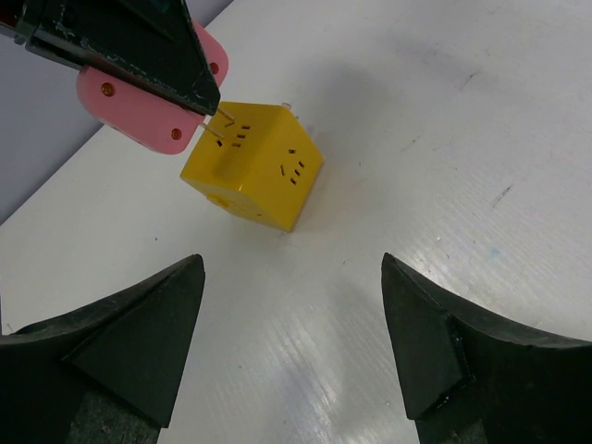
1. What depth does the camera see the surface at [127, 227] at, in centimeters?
32.6 centimeters
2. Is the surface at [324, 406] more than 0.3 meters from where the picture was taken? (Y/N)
N
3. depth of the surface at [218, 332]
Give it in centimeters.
23.8 centimeters
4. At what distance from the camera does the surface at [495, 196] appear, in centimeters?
19.7 centimeters
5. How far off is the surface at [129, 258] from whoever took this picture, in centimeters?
30.7 centimeters
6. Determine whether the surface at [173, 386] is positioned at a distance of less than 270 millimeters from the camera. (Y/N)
Y
